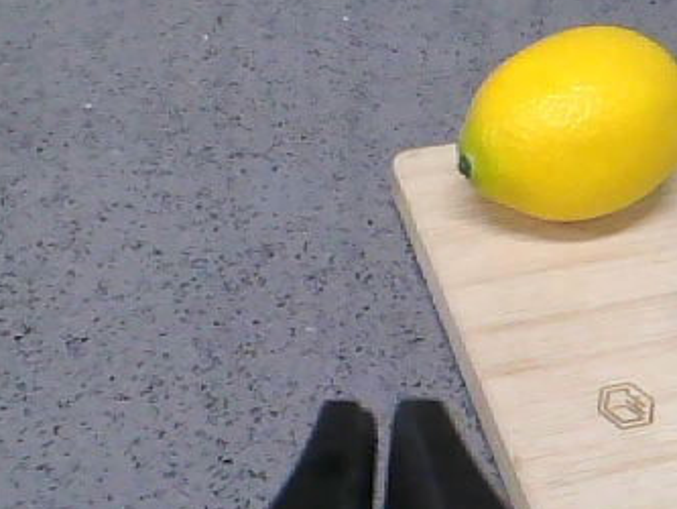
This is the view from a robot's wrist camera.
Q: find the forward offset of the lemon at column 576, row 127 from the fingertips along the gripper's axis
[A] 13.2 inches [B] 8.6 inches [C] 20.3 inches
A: [B]
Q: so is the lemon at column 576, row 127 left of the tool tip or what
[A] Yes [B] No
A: [B]
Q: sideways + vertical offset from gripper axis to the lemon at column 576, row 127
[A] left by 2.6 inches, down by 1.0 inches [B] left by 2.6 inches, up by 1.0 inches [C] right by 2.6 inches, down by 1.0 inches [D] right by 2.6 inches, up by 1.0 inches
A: [C]
